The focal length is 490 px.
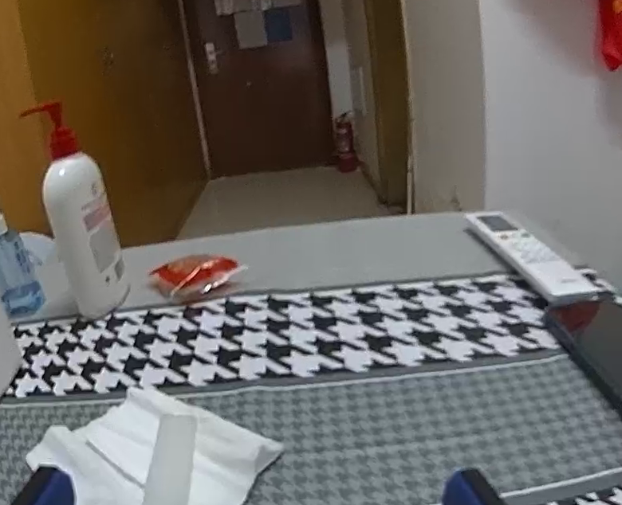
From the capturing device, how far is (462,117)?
1.44 m

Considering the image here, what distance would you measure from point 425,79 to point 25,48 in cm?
138.2

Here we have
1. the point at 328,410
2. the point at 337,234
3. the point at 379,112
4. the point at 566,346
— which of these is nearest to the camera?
the point at 328,410

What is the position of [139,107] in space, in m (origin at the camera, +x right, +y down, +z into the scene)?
(-0.835, -0.754, 2.281)

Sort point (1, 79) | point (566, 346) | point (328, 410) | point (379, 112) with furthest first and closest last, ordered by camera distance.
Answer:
point (379, 112) → point (1, 79) → point (566, 346) → point (328, 410)

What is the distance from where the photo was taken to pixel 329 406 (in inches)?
11.17

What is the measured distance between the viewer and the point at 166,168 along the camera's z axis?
2.70 meters

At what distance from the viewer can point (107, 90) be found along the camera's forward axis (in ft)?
6.13

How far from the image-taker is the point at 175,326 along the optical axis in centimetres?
38.4

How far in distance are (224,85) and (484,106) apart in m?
2.83

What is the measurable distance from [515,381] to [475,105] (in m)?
1.19

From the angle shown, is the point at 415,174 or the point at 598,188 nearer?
the point at 598,188

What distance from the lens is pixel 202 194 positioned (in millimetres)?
3547

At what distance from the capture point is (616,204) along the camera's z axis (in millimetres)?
1347

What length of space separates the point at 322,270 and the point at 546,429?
0.26 m

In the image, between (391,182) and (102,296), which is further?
(391,182)

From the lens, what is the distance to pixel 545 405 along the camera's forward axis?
0.27 metres

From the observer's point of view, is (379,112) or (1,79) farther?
(379,112)

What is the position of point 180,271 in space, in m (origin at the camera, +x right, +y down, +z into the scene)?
(-0.118, 0.016, 0.433)

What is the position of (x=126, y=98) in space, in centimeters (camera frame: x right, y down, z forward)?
(-83.1, -74.8, 209.2)

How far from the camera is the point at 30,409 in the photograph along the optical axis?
0.30m

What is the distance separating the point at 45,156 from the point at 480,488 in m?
1.54

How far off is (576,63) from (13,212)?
178.8cm
